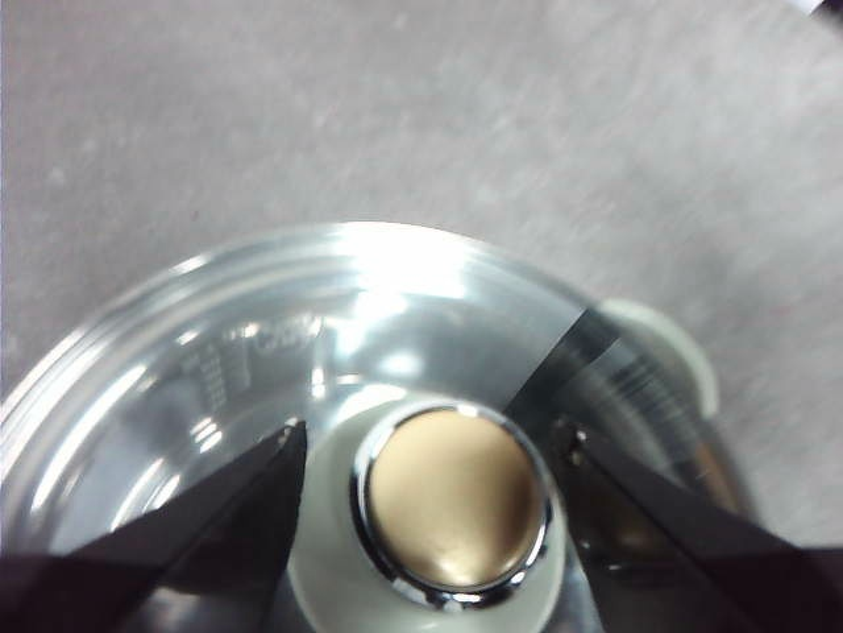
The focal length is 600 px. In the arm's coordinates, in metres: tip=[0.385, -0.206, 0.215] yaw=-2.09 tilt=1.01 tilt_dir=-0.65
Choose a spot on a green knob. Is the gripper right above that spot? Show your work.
Green knob: pixel (453, 496)
Where the gripper would land: (425, 449)
Offset right in the image ≈ 0.007 m
Offset up in the image ≈ -0.010 m
Image right, in the arm's axes = (cos(yaw), sin(yaw)) = (cos(-2.09), sin(-2.09)) = (-0.496, -0.868)
Image up, in the arm's axes = (-sin(yaw), cos(yaw)) = (0.868, -0.496)
Move = offset right · image right + offset up · image up = 0.007 · (-0.496, -0.868) + (-0.010) · (0.868, -0.496) = (-0.012, -0.001) m
Goal = tip + move = (0.385, -0.206) + (-0.012, -0.001) = (0.373, -0.207) m
Length of the move = √((-0.012)² + (-0.001)²) = 0.012 m
Lined up (within 0.02 m)? 0.012 < 0.02, so yes
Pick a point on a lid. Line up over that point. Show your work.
Lid: pixel (262, 344)
Where the gripper would land: (425, 449)
Offset right in the image ≈ -0.049 m
Offset up in the image ≈ 0.068 m
Image right, in the arm's axes = (cos(yaw), sin(yaw)) = (cos(-2.09), sin(-2.09)) = (-0.496, -0.868)
Image up, in the arm's axes = (-sin(yaw), cos(yaw)) = (0.868, -0.496)
Move = offset right · image right + offset up · image up = -0.049 · (-0.496, -0.868) + 0.068 · (0.868, -0.496) = (0.083, 0.009) m
Goal = tip + move = (0.385, -0.206) + (0.083, 0.009) = (0.468, -0.197) m
Length of the move = √(0.083² + 0.009²) = 0.083 m
Already lined up (within 0.02 m)? 0.083 ≥ 0.02, so no
